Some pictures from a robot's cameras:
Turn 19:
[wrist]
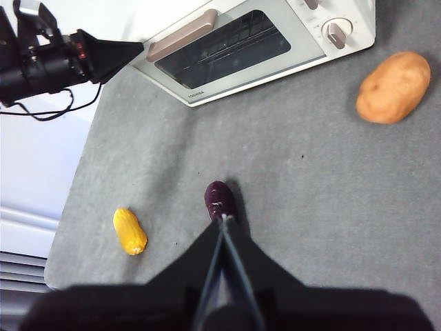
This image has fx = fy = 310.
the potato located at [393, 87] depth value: 35cm
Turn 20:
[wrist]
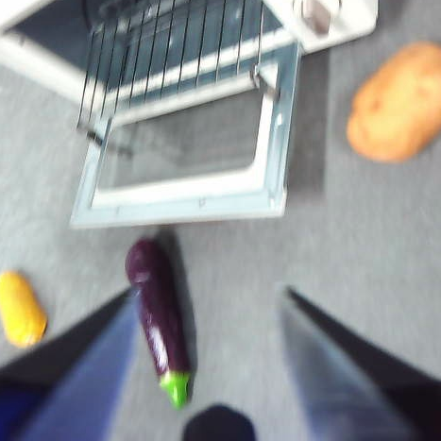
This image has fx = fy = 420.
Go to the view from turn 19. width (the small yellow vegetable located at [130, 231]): 5cm
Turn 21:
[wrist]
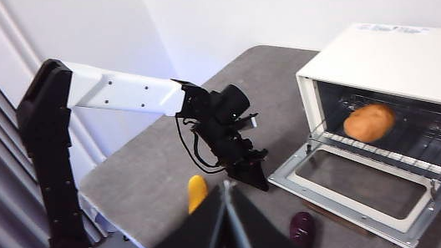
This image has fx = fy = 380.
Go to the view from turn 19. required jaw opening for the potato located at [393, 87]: 6cm
